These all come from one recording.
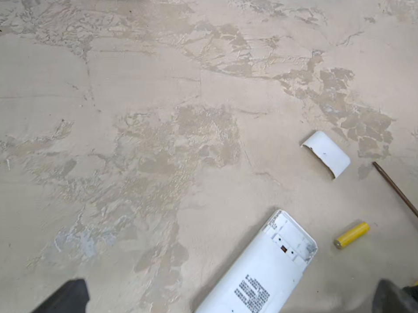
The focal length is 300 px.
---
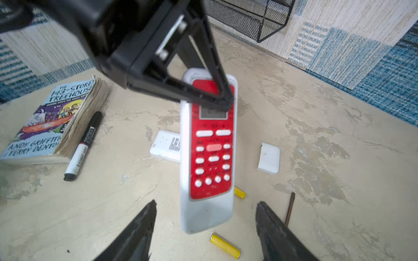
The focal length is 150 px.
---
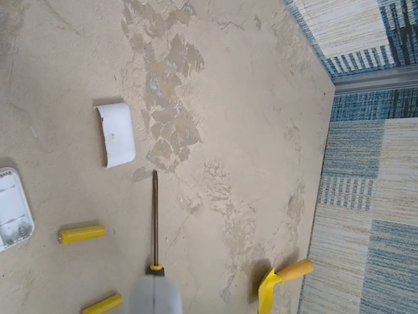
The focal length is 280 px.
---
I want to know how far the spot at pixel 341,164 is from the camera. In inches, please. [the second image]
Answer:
Maybe 11.0 in.
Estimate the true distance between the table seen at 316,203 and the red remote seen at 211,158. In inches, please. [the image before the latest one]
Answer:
Roughly 9.1 in.
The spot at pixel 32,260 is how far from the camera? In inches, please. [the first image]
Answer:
10.7 in, roughly.
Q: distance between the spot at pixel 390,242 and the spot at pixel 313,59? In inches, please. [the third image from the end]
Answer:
About 10.1 in.
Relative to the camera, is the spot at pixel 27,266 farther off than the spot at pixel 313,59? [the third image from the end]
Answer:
No.
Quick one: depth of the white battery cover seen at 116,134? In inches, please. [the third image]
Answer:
Maybe 9.9 in.
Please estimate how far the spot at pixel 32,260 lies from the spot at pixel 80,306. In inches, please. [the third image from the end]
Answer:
Looks like 8.0 in.
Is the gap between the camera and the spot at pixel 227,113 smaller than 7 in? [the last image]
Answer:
No.
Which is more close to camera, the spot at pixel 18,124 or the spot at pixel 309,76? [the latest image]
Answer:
The spot at pixel 18,124 is nearer the lens.
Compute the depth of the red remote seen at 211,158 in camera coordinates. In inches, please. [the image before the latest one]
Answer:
Approximately 5.0 in.
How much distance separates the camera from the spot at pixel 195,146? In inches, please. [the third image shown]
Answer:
It's roughly 14.2 in from the lens.
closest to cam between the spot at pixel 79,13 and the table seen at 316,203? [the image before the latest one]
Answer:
That would be the spot at pixel 79,13.
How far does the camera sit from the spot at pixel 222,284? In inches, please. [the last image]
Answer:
Maybe 16.6 in.
